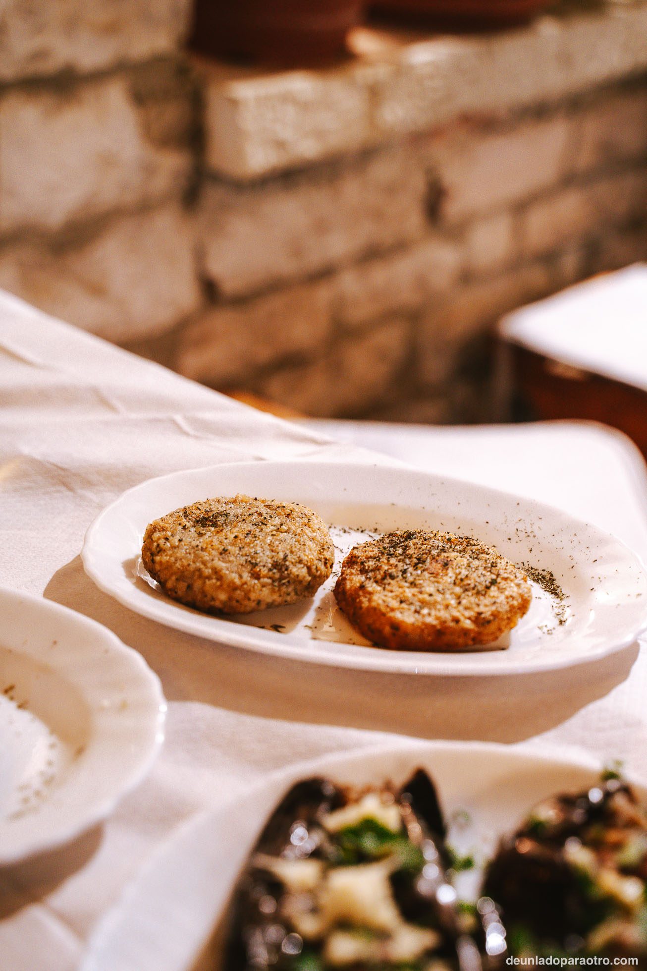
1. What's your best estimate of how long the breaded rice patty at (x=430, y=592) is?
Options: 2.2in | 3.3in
3.3in
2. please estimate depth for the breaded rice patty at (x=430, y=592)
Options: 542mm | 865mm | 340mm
542mm
